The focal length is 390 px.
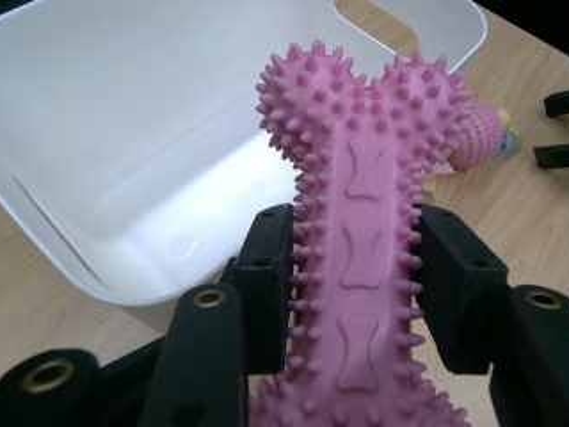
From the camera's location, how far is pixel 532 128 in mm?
371

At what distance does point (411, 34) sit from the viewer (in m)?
0.438

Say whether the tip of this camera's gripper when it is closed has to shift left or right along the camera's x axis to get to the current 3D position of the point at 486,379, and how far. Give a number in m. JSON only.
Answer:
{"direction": "right", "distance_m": 0.125}

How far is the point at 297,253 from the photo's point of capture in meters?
0.088

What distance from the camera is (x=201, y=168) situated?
1.099 ft

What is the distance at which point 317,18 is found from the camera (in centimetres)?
32.1

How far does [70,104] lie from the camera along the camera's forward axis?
255 millimetres

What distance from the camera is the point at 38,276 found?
0.294 metres

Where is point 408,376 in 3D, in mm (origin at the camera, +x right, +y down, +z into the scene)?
(25, 33, 75)

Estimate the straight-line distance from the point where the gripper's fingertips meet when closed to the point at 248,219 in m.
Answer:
0.209

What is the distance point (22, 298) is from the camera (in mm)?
287

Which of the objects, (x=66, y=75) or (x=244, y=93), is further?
(x=244, y=93)

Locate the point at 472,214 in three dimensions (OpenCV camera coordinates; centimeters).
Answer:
(16.4, 0.1, 32.4)

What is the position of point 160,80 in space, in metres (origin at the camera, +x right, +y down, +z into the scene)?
(-0.092, -0.099, 0.297)

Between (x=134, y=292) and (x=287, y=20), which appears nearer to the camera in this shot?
(x=134, y=292)

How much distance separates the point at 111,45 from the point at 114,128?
6.1cm

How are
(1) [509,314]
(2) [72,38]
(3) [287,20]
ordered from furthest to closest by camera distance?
(3) [287,20]
(2) [72,38]
(1) [509,314]

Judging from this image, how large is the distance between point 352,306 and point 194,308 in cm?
3.3

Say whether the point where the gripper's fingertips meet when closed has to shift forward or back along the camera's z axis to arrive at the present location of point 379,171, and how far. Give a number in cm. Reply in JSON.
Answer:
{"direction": "back", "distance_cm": 2.1}

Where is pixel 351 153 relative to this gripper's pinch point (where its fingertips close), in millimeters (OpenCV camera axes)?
(-3, -22, -20)

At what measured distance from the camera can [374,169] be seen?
0.091 m

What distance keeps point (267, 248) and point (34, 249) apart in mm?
290

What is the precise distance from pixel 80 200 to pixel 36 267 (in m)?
0.060

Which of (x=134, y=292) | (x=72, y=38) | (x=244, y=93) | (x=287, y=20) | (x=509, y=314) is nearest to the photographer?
(x=509, y=314)

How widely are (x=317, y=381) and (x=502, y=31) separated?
1.677ft

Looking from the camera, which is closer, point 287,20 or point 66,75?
point 66,75

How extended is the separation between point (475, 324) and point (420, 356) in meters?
0.222
